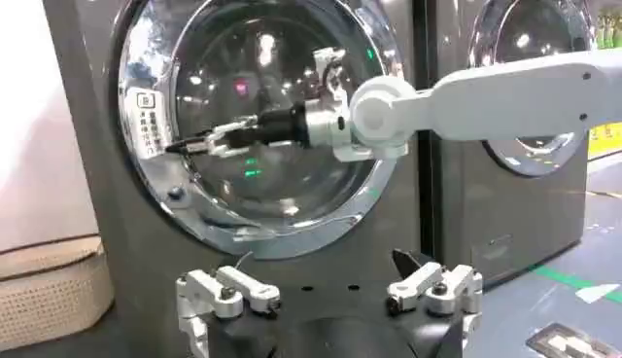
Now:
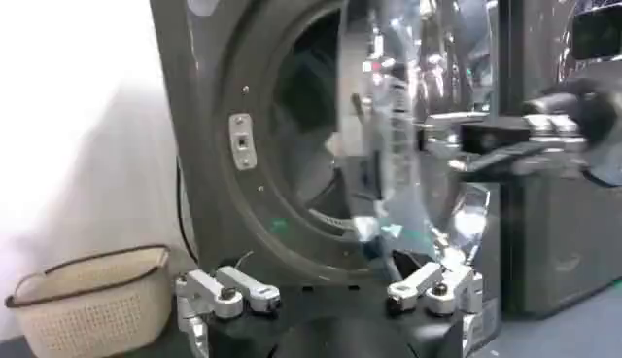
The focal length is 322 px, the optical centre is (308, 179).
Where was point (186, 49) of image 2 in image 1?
[74, 29]
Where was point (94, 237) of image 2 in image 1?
[39, 225]
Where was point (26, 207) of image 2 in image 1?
out of view
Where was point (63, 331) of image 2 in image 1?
out of view
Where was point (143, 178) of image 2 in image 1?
hidden
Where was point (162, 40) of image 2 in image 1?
[51, 19]
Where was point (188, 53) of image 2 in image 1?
[76, 32]
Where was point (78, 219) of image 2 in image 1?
[21, 206]
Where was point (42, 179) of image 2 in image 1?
out of view
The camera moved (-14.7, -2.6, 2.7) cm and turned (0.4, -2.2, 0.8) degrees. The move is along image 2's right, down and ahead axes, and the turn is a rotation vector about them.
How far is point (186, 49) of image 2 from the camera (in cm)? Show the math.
Same point in image 1: (74, 29)
Lens distortion: small
Corrected for the turn = (74, 29) rotated by (-0.4, 2.2, -0.8) degrees = (91, 39)
Shift in x = 91 - 186 = -95 px
Pixels from centre = 91 - 308 = -217 px
Depth = (focal length × move right - pixels from centre × move ahead) / shift = (322 × (-14.7) - (-217) × 2.7) / (-95) = (-4733.4 - (-585.9)) / (-95) = -4147.5 / (-95) = 43.7 cm
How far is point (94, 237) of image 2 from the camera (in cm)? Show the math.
Same point in image 1: (39, 225)
Lens distortion: small
Corrected for the turn = (39, 225) rotated by (-0.4, 2.2, -0.8) degrees = (60, 229)
Shift in x = 60 - 94 = -34 px
Pixels from centre = 60 - 308 = -248 px
Depth = (focal length × move right - pixels from centre × move ahead) / shift = (322 × (-14.7) - (-248) × 2.7) / (-34) = (-4733.4 - (-669.6)) / (-34) = -4063.8 / (-34) = 119.5 cm
